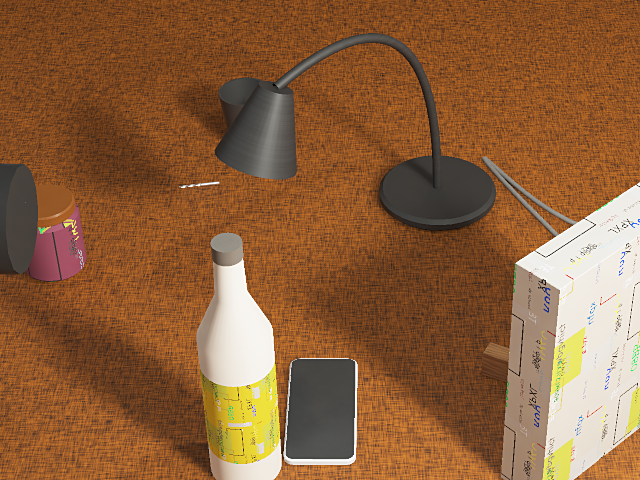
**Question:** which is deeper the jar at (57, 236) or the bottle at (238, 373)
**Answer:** Farther: the jar

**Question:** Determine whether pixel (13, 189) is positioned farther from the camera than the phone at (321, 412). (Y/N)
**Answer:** N

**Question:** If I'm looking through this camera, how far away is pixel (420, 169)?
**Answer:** The camera is 194 cm from pixel (420, 169).

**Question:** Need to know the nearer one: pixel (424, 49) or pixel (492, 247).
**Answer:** It's pixel (492, 247).

